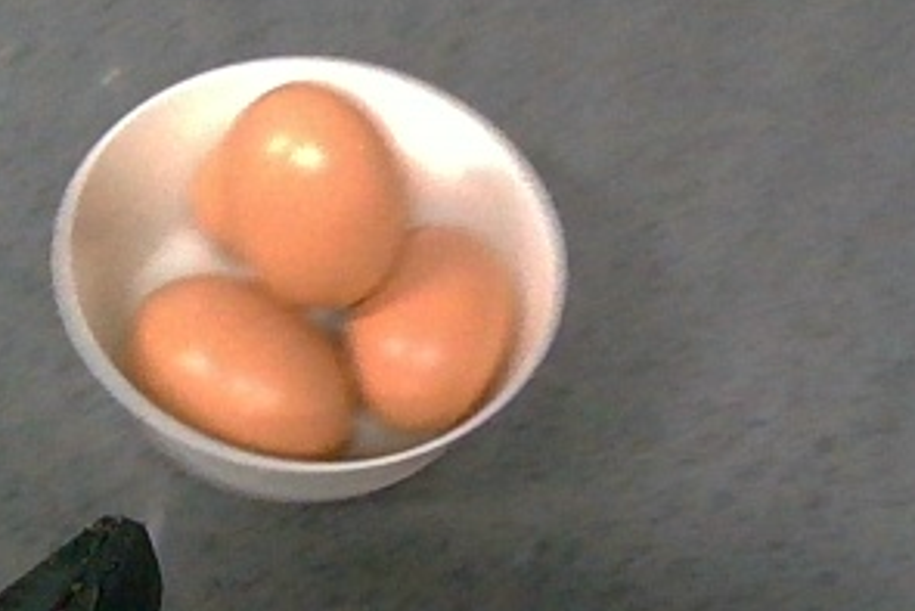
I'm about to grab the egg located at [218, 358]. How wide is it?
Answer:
3.4 cm
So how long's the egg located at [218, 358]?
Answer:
5.7 cm
